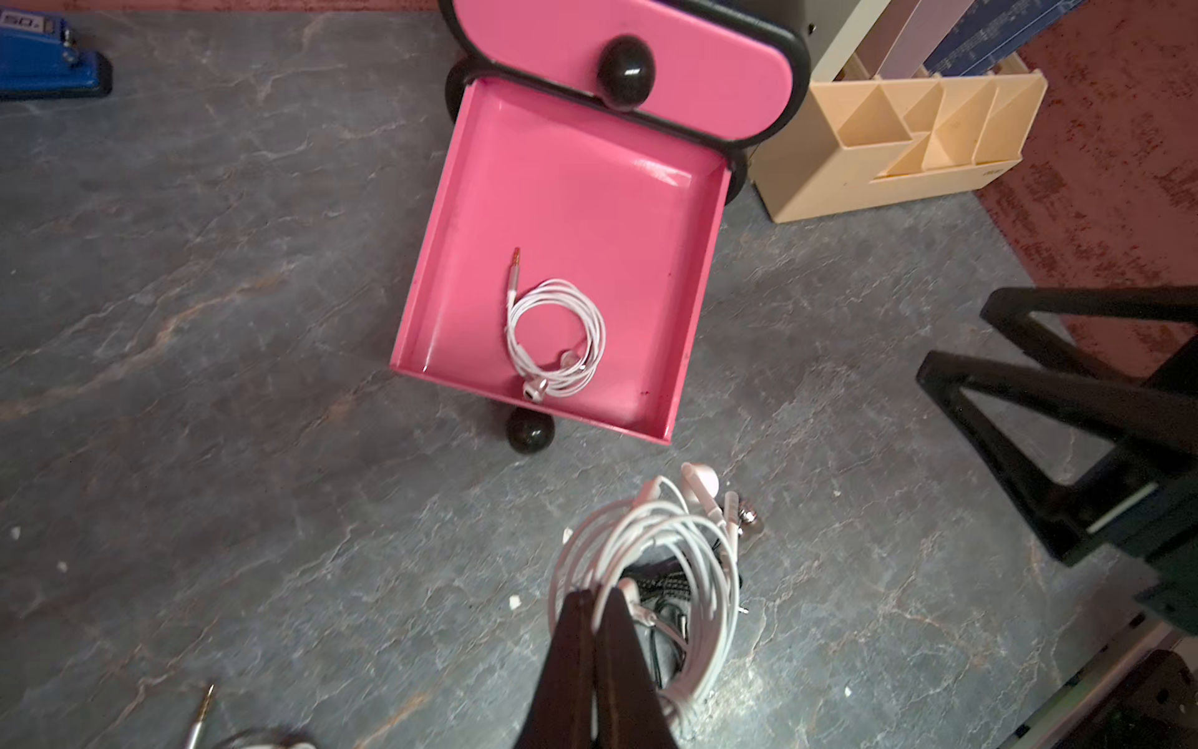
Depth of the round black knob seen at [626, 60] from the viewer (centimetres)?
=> 20.2 cm
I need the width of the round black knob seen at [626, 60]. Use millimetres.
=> 28 mm
